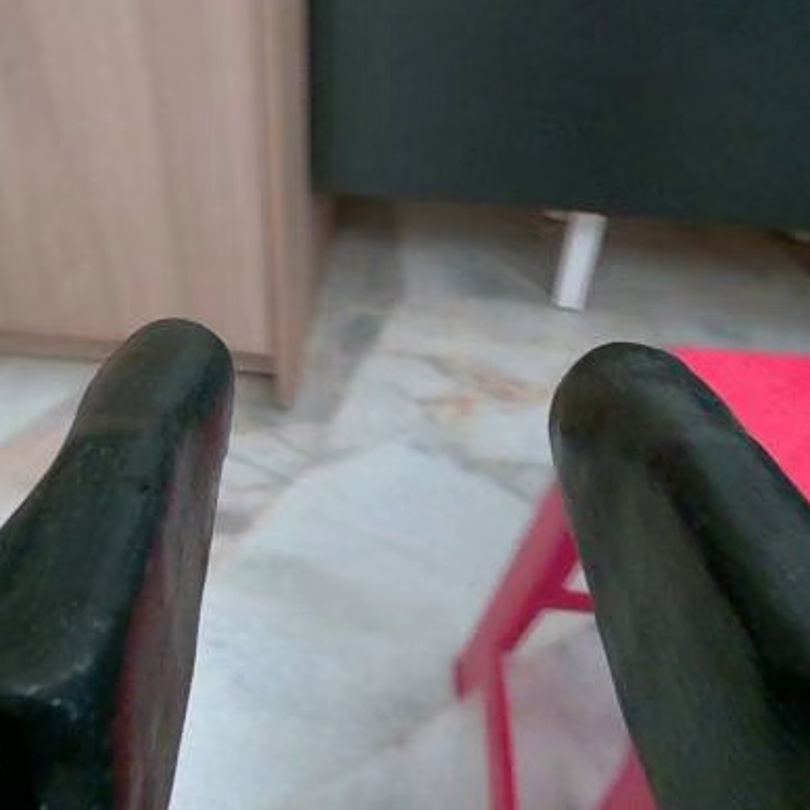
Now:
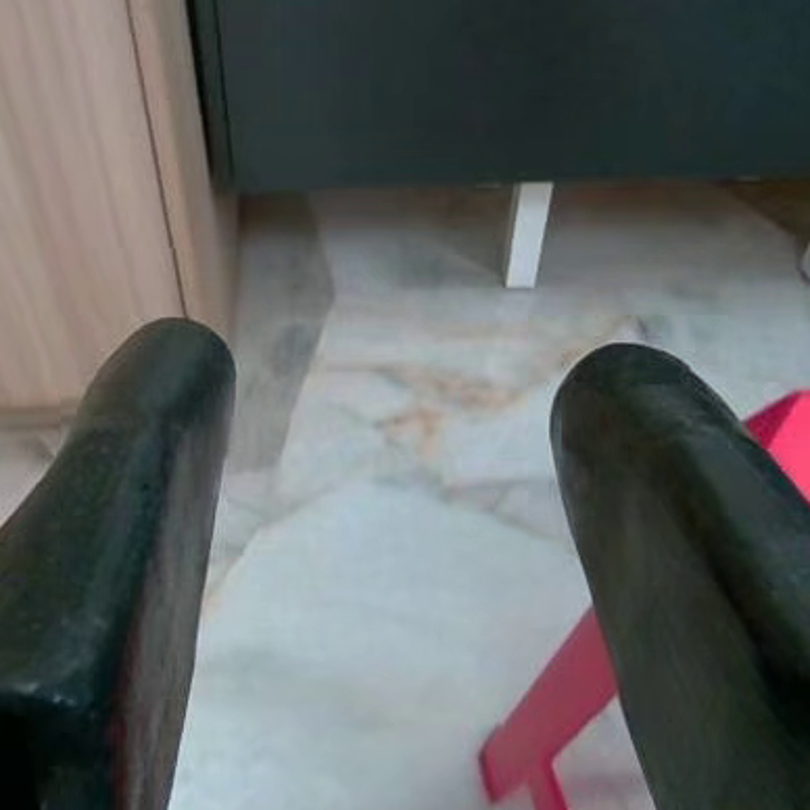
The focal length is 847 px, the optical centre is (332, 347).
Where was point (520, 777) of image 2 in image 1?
[479, 676]
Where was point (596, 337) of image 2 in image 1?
hidden
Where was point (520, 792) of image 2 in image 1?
[478, 688]
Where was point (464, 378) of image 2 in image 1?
[503, 376]
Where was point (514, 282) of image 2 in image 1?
[562, 303]
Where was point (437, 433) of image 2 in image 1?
[470, 416]
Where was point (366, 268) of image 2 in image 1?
[435, 275]
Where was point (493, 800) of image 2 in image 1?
[460, 696]
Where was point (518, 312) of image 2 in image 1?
[562, 328]
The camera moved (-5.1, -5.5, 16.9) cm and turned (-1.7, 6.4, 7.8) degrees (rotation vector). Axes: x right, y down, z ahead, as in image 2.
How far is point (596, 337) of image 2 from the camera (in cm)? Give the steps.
Match in image 1: hidden, so can't triangulate
Depth ≈ 103.1 cm
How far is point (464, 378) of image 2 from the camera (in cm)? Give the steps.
Match in image 1: (503, 376)
Lens distortion: small
Without the rotation = (503, 376) rotated by (1.7, -6.4, -7.8) degrees = (407, 334)
Disparity in x = 407 − 464 = -57 px
Pixels from centre = 407 − 332 = 75 px
Depth = (focal length × move right − pixels from centre × move ahead) / disparity = (847 × (-5.1) − 75 × 16.9) / (-57) = (-4319.7 − 1267.5) / (-57) = -5587.2 / (-57) = 98.0 cm
